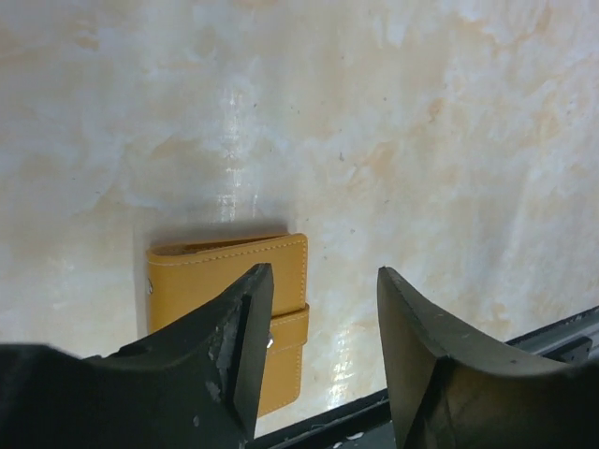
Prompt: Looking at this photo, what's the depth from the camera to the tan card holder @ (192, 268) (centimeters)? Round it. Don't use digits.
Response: Seventeen centimetres

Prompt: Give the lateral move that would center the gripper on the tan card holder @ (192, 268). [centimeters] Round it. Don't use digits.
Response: Left: six centimetres

